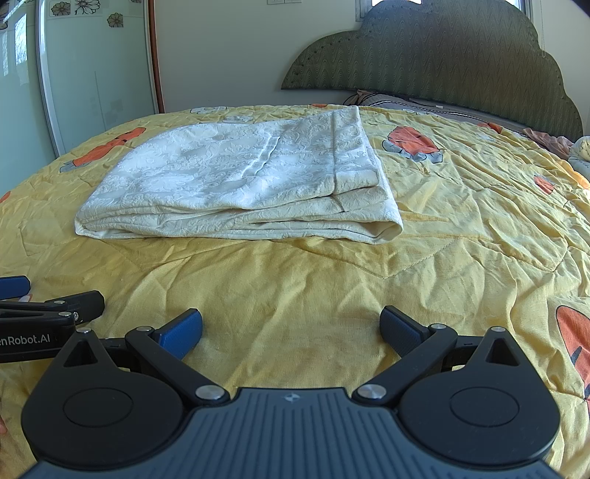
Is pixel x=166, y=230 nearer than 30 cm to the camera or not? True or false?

true

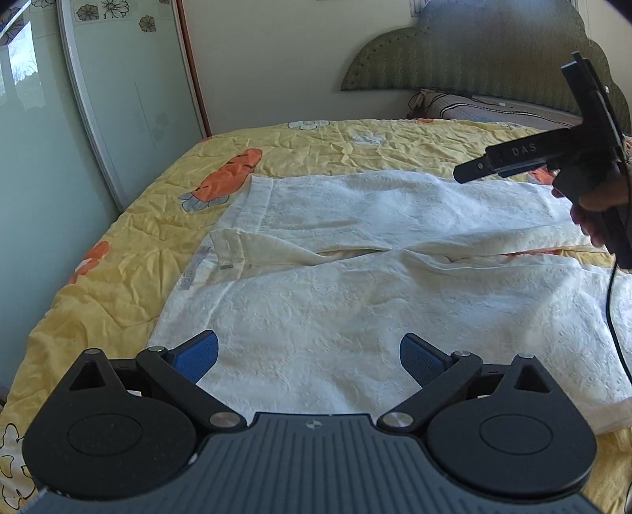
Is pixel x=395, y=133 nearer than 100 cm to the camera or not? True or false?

true

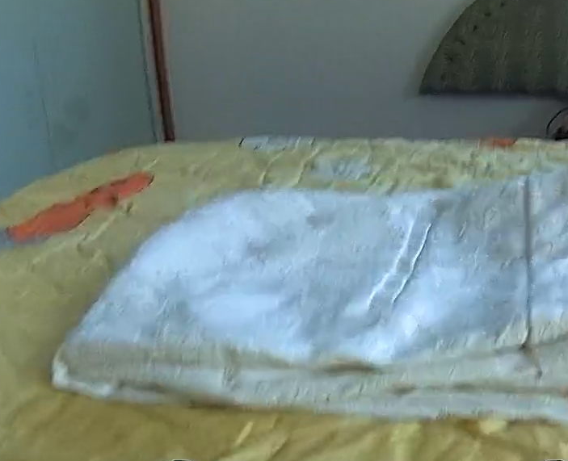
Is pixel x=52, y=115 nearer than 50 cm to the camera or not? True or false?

false

